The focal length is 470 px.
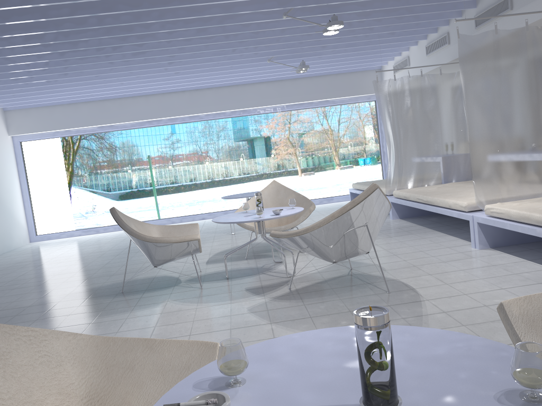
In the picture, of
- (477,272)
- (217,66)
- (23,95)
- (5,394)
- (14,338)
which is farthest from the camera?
(23,95)

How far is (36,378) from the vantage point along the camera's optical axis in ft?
4.44

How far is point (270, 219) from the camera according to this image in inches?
149

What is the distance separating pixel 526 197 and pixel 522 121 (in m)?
0.67

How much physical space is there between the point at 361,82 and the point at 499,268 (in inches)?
243

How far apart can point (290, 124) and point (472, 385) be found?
1003 centimetres

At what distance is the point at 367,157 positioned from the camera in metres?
10.9

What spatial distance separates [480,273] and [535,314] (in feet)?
6.84

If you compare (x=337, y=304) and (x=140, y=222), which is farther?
(x=140, y=222)

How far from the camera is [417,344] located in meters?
1.09

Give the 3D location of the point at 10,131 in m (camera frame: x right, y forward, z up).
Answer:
(-4.72, 8.51, 1.29)

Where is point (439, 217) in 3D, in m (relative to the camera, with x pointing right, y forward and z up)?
(2.17, 6.05, -0.18)

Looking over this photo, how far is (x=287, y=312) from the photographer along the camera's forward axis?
10.1 ft

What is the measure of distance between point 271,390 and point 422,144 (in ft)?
19.1

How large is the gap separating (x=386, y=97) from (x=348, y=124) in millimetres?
4642

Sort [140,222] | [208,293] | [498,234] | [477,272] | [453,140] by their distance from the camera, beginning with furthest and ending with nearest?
1. [453,140]
2. [140,222]
3. [498,234]
4. [208,293]
5. [477,272]

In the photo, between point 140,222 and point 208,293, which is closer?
point 208,293

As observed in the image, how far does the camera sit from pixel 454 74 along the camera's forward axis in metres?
6.26

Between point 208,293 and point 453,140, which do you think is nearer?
point 208,293

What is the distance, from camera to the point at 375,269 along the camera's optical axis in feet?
12.7

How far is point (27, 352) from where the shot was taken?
1374mm

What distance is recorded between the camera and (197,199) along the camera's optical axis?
1066 cm

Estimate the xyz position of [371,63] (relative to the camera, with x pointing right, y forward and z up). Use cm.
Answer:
(184, 857, 255)
